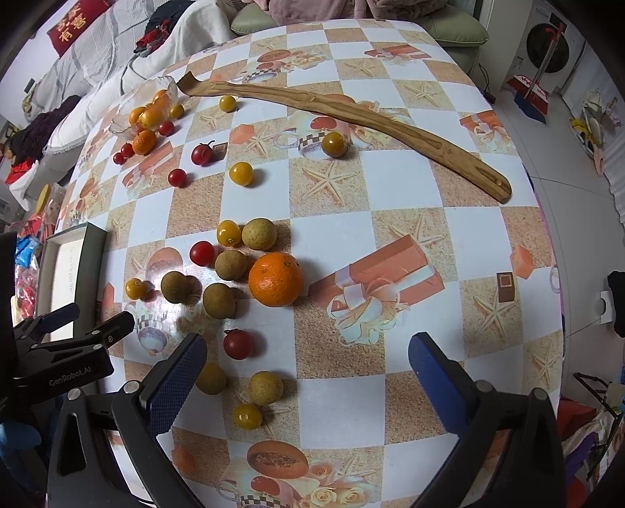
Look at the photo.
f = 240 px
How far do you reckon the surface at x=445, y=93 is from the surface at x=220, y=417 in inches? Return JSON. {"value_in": 16.7}
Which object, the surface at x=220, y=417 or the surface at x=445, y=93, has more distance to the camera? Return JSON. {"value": "surface at x=445, y=93"}
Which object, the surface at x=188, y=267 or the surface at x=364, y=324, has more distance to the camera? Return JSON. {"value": "surface at x=188, y=267"}
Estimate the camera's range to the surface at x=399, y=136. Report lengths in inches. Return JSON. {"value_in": 7.5}
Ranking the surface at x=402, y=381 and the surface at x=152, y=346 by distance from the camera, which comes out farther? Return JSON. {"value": "surface at x=152, y=346"}
